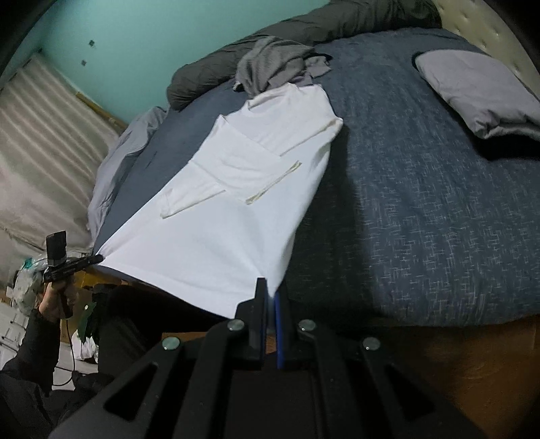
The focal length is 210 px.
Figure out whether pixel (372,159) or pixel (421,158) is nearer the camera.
Pixel (421,158) is closer to the camera.
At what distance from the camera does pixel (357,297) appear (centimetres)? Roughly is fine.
I'd say 23 centimeters.
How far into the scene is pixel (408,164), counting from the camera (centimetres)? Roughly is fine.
That's 26 centimeters.
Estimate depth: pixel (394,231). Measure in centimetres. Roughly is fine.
Close to 24 centimeters.
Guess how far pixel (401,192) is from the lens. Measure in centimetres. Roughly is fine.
Roughly 25 centimeters from the viewpoint.
